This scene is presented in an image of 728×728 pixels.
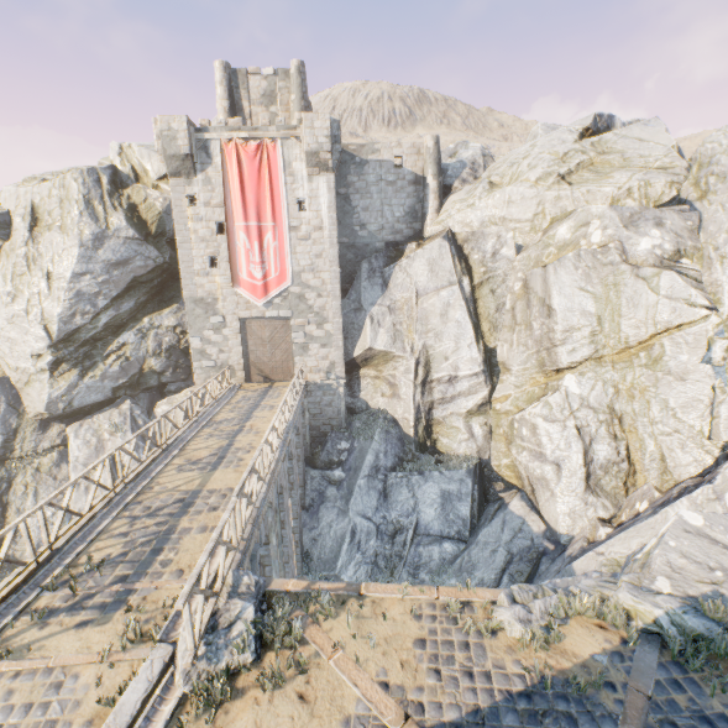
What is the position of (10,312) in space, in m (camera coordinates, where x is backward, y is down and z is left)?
(-23.26, -3.06, 20.61)

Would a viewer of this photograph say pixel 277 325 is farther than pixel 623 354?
Yes

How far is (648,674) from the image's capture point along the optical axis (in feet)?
19.2

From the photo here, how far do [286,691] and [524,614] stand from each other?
4013 millimetres

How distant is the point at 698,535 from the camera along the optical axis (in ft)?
25.3

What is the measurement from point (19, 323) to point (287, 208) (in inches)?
664

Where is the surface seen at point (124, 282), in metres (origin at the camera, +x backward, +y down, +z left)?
(-23.11, -4.78, 13.95)

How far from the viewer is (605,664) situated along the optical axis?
604 cm

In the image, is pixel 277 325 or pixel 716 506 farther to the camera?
pixel 277 325

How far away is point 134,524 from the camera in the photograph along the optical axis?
10.0m

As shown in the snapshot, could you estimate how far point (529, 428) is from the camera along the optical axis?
59.2ft

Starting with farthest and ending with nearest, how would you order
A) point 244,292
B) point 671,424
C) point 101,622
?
1. point 244,292
2. point 671,424
3. point 101,622

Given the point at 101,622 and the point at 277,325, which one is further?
the point at 277,325

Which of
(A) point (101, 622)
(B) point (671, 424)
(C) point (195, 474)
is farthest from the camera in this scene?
(B) point (671, 424)

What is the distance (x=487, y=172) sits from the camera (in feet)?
81.8

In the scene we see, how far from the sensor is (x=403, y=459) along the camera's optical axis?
21670 millimetres

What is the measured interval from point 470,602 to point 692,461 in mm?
10950

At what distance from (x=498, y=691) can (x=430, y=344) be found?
18.1m

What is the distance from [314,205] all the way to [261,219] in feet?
10.1

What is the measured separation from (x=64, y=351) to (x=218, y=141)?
14606 mm

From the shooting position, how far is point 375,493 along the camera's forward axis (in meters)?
20.7

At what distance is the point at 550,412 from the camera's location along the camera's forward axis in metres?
17.2

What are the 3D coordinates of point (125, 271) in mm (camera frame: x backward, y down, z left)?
(-23079, -5428, 13868)
